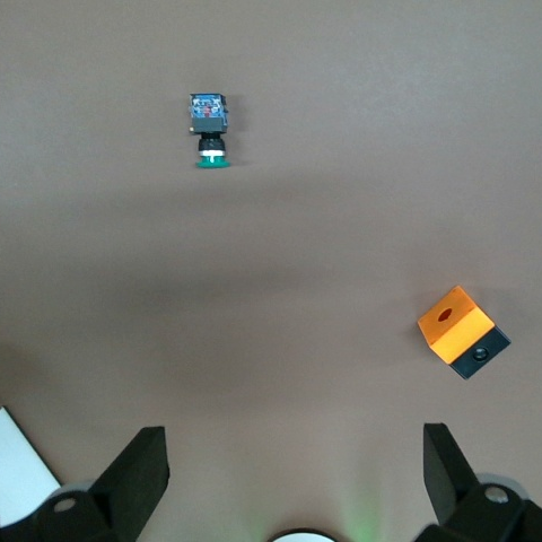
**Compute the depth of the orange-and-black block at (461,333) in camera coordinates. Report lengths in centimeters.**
About 50.0 cm

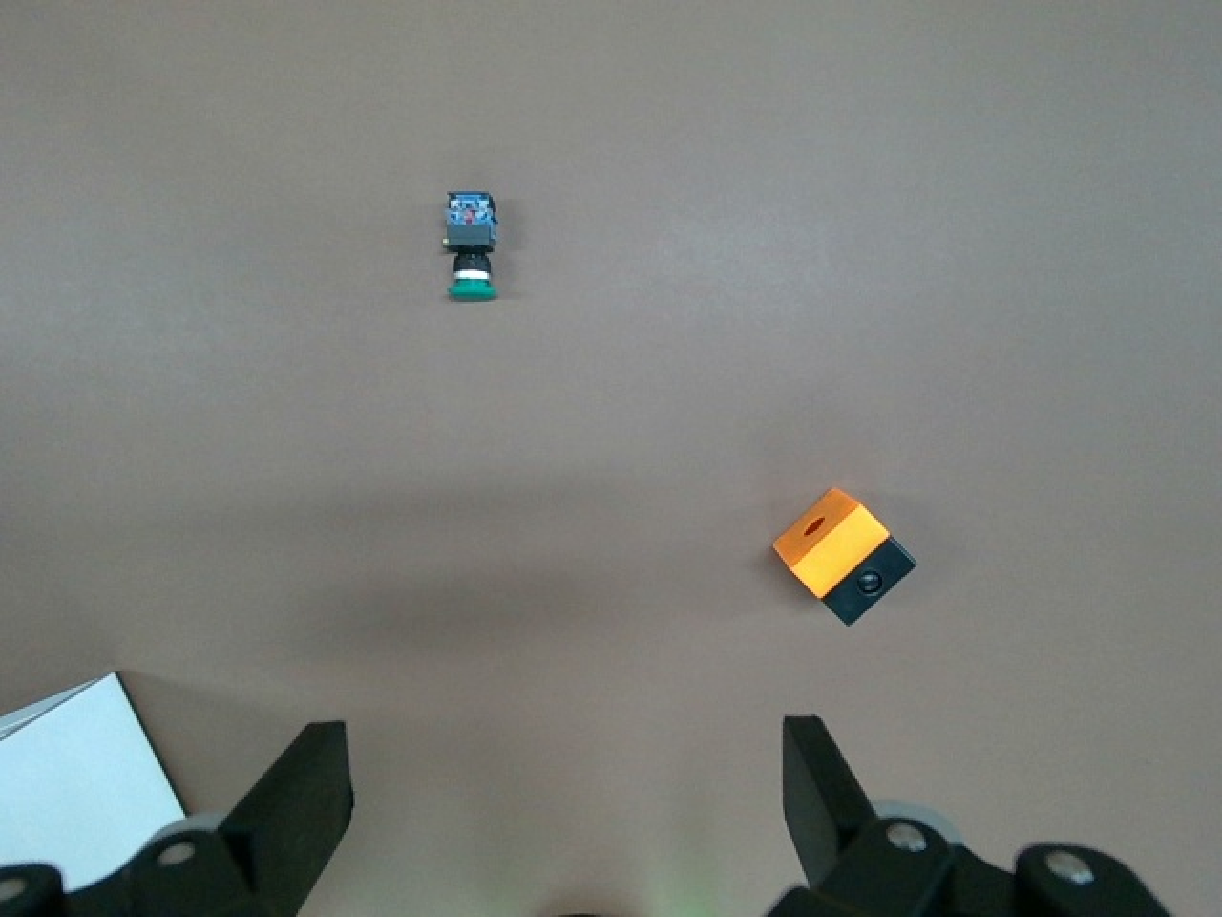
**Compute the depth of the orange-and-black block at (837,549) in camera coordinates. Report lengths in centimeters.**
About 55.0 cm

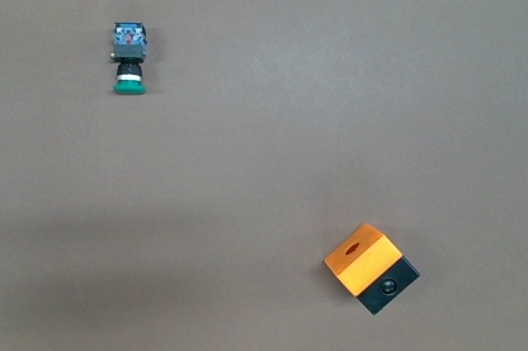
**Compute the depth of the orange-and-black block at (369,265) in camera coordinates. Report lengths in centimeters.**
About 55.4 cm

